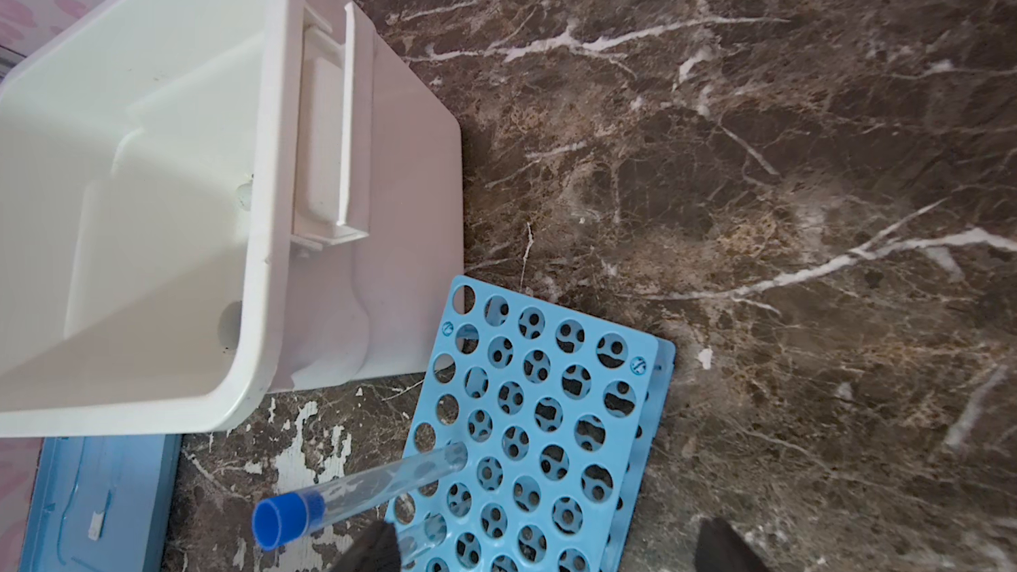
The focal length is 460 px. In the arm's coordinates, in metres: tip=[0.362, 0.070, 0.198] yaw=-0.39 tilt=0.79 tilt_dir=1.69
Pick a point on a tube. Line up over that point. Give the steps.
Tube: pixel (296, 513)
Where the gripper would land: (681, 443)
Error right in the picture ~ -0.104 m
Error up in the picture ~ -0.010 m
Picture right, in the arm's axes = (cos(yaw), sin(yaw)) = (cos(-0.39), sin(-0.39)) = (0.925, -0.380)
Picture up, in the arm's axes = (-sin(yaw), cos(yaw)) = (0.380, 0.925)
Move = error right * picture right + error up * picture up = -0.104 * (0.925, -0.380) + (-0.010) * (0.380, 0.925) = (-0.100, 0.030) m
New position = tip + move = (0.362, 0.070) + (-0.100, 0.030) = (0.262, 0.100) m
Distance to move = sqrt((-0.100)**2 + 0.030**2) = 0.104 m
Lined up before moving (within 0.02 m)? 0.104 >= 0.02, so no
